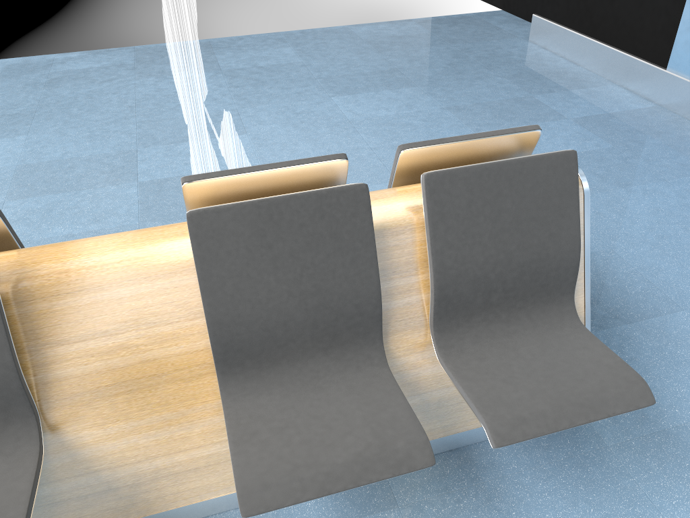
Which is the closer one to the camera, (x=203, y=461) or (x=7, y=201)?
(x=203, y=461)

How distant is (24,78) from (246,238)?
4707 millimetres

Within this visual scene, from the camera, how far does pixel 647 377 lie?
7.30 ft

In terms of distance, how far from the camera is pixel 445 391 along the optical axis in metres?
1.92

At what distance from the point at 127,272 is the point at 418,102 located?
342 cm

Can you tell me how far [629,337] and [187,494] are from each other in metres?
1.77

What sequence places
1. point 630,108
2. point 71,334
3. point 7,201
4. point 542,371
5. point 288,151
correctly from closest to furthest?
point 71,334
point 542,371
point 7,201
point 288,151
point 630,108

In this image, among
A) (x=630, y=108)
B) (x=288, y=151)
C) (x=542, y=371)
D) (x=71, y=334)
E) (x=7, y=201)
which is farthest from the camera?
(x=630, y=108)

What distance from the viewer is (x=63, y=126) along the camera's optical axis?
432 centimetres

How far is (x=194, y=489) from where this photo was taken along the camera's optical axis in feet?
5.82

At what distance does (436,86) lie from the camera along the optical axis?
4838mm

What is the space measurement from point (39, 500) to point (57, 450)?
0.51 ft

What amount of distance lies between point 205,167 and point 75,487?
4.71 feet

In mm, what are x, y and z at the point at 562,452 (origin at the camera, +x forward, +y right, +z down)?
(1964, 714, 634)

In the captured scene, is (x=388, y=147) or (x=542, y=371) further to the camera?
(x=388, y=147)

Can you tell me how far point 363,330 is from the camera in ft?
5.72

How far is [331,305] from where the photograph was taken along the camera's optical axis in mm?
1673

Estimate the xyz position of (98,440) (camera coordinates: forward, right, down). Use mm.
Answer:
(1662, -685, 503)

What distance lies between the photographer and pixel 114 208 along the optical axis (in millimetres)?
3333

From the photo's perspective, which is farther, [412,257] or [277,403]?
[412,257]

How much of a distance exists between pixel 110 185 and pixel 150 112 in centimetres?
116

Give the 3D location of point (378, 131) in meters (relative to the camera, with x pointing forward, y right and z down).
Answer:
(4.13, 0.23, -0.88)

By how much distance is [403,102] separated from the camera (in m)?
4.56
